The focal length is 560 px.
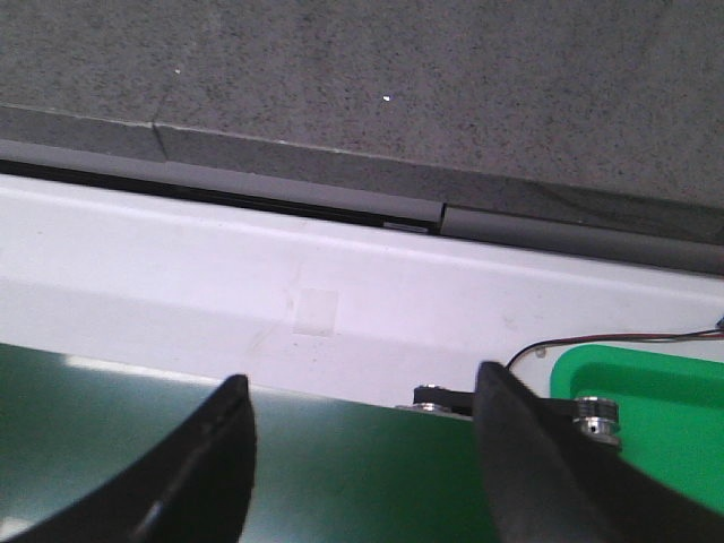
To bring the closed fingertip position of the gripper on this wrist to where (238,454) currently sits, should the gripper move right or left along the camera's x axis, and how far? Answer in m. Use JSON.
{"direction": "left", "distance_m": 0.024}

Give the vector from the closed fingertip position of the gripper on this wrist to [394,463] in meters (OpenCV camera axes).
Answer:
(0.017, 0.081, 0.191)

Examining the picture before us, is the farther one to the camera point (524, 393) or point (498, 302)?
point (498, 302)

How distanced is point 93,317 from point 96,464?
0.150m

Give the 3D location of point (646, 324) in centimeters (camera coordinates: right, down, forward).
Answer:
(22.2, 5.1, 43.3)

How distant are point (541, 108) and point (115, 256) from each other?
35.9cm

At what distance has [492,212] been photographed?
0.447 meters

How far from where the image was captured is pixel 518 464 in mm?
87

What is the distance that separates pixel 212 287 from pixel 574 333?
0.283m

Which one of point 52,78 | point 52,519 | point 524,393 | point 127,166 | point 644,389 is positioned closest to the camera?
point 52,519

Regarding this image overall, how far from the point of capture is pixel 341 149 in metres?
0.401

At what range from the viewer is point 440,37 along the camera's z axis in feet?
1.564

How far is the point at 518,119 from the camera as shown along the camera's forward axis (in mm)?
425

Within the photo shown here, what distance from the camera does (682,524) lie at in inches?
2.40

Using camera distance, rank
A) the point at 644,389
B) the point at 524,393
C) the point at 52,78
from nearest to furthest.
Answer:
the point at 524,393, the point at 644,389, the point at 52,78

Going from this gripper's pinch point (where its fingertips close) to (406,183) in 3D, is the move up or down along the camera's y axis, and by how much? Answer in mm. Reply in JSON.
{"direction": "up", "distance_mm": 88}

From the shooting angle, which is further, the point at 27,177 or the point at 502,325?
the point at 27,177

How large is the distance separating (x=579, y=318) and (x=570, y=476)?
39.1cm

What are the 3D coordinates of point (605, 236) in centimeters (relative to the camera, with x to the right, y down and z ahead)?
(19.9, -1.7, 45.1)

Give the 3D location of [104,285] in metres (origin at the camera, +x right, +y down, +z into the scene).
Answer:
(-0.199, 0.022, 0.441)

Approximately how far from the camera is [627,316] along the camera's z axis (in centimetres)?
43.7

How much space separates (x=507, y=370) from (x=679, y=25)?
520 millimetres

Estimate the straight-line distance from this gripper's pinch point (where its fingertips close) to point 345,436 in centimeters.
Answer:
21.0

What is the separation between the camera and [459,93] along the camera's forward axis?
1.443 feet

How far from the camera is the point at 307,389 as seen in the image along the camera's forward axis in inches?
15.56

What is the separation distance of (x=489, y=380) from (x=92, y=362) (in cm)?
29.5
